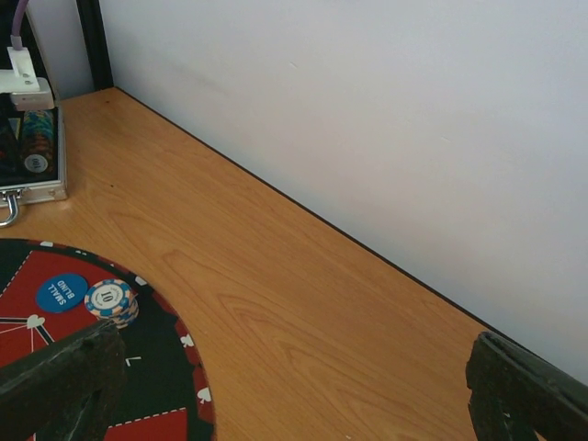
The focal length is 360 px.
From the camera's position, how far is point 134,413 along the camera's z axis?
1.044 ft

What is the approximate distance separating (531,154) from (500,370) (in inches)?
13.40

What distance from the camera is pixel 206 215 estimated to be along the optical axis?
513mm

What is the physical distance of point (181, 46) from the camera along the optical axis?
575mm

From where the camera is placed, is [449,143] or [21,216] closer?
[449,143]

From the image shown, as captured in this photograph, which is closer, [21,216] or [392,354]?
[392,354]

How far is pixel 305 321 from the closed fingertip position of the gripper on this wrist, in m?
0.335

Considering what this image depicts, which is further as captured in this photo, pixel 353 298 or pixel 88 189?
pixel 88 189

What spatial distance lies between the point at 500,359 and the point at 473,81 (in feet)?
1.119

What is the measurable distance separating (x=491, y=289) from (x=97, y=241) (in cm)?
49.6

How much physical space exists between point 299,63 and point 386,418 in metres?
0.419

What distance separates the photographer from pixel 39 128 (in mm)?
527

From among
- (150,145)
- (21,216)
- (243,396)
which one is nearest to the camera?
(243,396)

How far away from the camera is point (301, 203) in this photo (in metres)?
0.577

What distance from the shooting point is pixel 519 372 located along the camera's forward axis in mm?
73

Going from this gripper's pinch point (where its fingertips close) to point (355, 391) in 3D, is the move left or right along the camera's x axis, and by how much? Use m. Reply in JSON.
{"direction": "right", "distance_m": 0.062}

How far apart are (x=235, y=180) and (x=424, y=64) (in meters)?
0.326

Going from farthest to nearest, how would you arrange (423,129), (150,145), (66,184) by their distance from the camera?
(150,145), (66,184), (423,129)

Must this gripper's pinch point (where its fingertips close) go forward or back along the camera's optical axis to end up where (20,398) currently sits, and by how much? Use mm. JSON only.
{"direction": "back", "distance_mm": 33}

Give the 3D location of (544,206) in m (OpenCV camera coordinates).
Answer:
(0.256, -0.013, 0.363)

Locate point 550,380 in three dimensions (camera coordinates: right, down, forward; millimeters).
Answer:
(48, 30, 66)

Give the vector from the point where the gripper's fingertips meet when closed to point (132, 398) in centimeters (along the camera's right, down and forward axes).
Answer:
(-14.9, 13.2, 23.1)

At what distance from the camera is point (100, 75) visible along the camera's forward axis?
732 millimetres

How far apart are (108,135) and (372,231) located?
466mm

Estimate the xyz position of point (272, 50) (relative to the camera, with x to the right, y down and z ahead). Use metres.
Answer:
(-0.028, -0.223, 0.473)

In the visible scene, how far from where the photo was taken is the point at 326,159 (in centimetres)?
50.4

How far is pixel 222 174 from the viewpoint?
1.926 feet
